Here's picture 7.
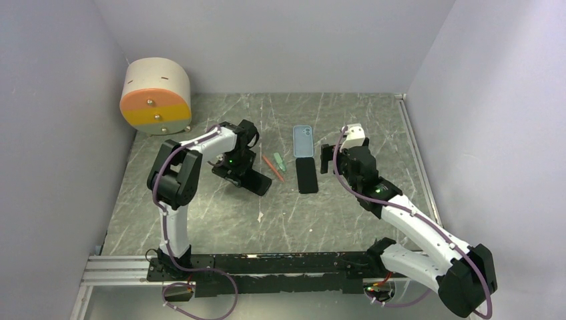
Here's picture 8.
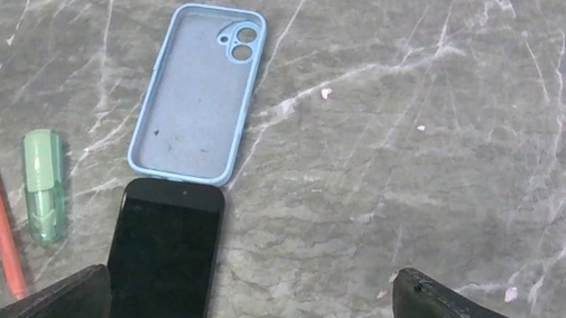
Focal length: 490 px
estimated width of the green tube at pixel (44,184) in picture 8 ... 2.6 cm
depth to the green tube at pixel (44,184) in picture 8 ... 33.7 cm
